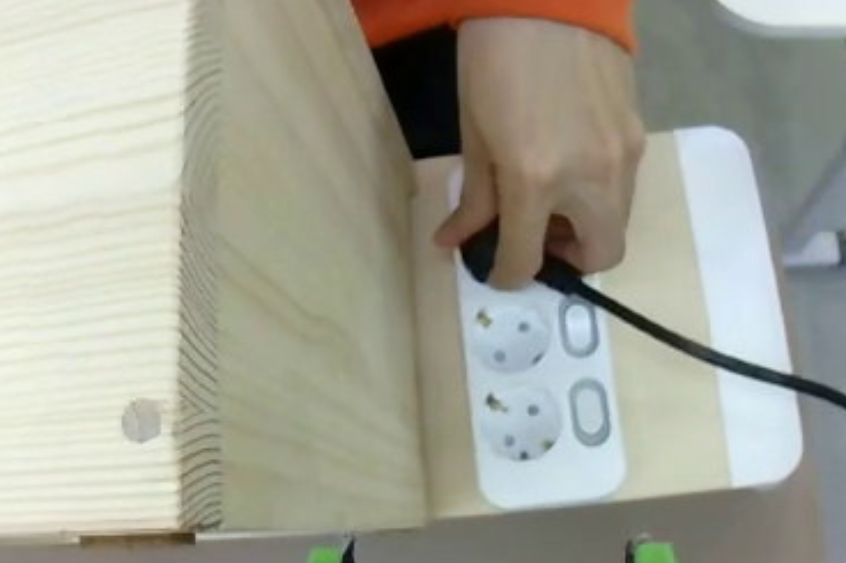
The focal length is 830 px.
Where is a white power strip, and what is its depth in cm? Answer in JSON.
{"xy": [534, 343], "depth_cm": 39.3}
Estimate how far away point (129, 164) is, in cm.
15.1
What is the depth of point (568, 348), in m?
0.392
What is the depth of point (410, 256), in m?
0.437
